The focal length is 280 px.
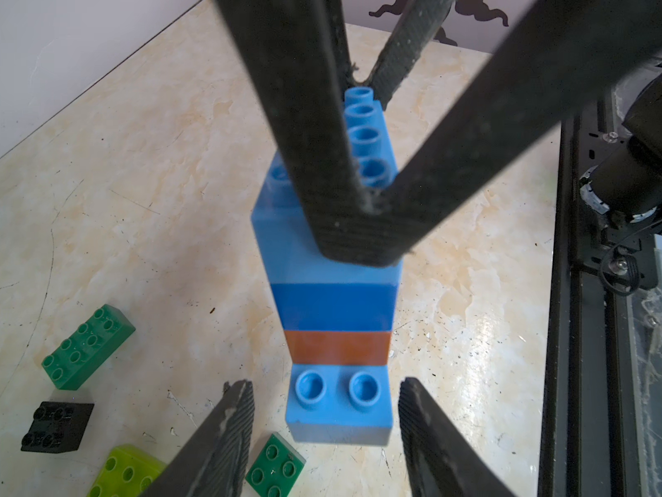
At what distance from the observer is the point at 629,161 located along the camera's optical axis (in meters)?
0.278

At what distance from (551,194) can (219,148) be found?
16.81 inches

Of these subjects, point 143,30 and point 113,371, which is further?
point 143,30

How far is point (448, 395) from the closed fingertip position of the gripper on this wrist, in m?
0.194

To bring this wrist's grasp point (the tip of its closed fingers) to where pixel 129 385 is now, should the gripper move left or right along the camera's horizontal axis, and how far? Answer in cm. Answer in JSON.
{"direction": "left", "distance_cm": 17.7}

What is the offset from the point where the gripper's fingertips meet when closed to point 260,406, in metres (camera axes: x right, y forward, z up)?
(-0.057, 0.143, -0.079)

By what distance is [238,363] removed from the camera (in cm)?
25.5

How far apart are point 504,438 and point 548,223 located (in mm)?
222

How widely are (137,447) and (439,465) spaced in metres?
0.263

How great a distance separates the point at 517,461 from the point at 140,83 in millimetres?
655

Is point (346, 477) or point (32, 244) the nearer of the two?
point (346, 477)

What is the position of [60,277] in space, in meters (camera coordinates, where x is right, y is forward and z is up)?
(-0.292, 0.290, -0.029)

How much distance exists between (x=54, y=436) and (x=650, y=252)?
548mm

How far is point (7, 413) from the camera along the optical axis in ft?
0.769

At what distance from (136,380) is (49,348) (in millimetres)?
96

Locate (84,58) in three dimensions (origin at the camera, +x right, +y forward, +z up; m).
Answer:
(-0.416, 0.442, 0.299)

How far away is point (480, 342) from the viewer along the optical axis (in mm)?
265

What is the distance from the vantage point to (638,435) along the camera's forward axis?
0.756ft

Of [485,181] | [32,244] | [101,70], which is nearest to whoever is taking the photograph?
[485,181]

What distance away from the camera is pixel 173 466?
6.1 cm

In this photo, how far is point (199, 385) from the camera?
246mm

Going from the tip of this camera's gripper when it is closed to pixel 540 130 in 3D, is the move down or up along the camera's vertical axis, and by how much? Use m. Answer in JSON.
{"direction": "up", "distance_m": 0.060}

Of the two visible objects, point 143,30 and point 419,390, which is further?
point 143,30

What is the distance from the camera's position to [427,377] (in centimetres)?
25.1

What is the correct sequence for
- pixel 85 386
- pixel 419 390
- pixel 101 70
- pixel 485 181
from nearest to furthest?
pixel 485 181
pixel 419 390
pixel 85 386
pixel 101 70

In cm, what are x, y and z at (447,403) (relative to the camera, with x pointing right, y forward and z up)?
(9.8, 24.3, -12.2)

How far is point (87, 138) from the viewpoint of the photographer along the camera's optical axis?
1.263ft
